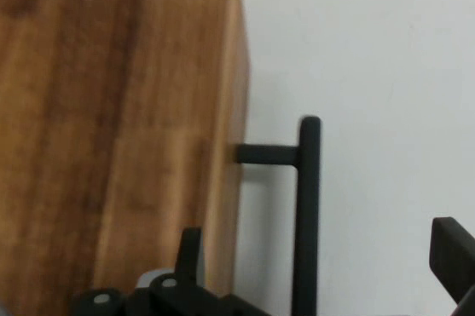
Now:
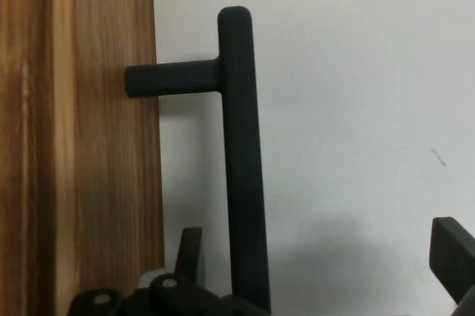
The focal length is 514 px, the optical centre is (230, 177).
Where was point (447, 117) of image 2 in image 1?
[447, 209]
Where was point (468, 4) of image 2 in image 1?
[466, 137]
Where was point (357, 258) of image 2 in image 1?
[378, 299]
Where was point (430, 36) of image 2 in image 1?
[439, 154]
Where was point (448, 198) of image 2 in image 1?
hidden
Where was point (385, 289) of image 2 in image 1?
out of view
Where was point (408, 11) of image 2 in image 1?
[425, 136]
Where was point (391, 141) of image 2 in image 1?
[407, 221]
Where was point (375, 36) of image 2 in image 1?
[401, 149]
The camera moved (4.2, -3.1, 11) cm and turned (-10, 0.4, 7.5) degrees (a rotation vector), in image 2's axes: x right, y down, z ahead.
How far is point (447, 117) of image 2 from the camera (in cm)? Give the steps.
In image 1: (447, 209)
Lens distortion: small
Corrected for the turn = (447, 209) rotated by (10, -0.4, -7.5) degrees = (441, 91)
Disparity in y = 91 - 117 = -26 px
Pixels from centre = 91 - 177 = -86 px
Depth = (focal length * move down - pixels from centre * move ahead) / disparity = (514 * (-3.1) - (-86) * 11) / (-26) = (-1593.4 - (-946)) / (-26) = -647.4 / (-26) = 24.9 cm
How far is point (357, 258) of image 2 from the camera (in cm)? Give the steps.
In image 1: (378, 299)
Lens distortion: small
Corrected for the turn = (378, 299) rotated by (10, -0.4, -7.5) degrees = (379, 188)
Disparity in y = 188 - 258 = -70 px
Pixels from centre = 188 - 177 = 11 px
Depth = (focal length * move down - pixels from centre * move ahead) / disparity = (514 * (-3.1) - 11 * 11) / (-70) = (-1593.4 - 121) / (-70) = -1714.4 / (-70) = 24.5 cm
